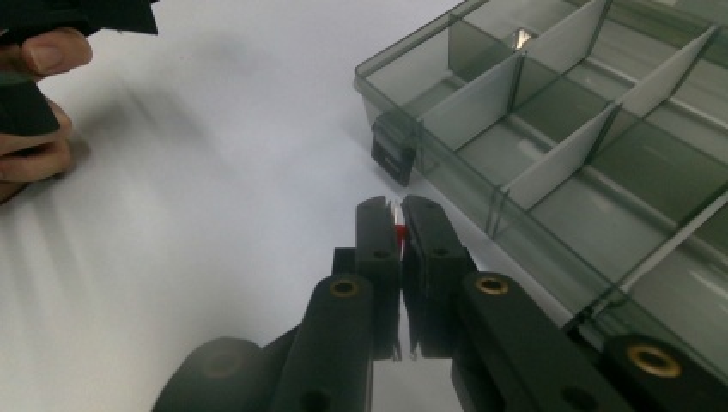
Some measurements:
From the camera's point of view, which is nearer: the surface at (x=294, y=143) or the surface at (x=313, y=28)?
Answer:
The surface at (x=294, y=143).
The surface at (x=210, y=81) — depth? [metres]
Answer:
0.273m.
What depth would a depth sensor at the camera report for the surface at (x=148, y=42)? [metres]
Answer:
0.316m.
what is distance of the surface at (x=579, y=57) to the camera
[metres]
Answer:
0.212m.
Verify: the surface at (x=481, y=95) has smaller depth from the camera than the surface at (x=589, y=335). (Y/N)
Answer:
N.
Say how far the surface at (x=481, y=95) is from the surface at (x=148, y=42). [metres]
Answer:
0.291m.
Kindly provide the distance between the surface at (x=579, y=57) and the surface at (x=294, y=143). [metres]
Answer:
0.173m.
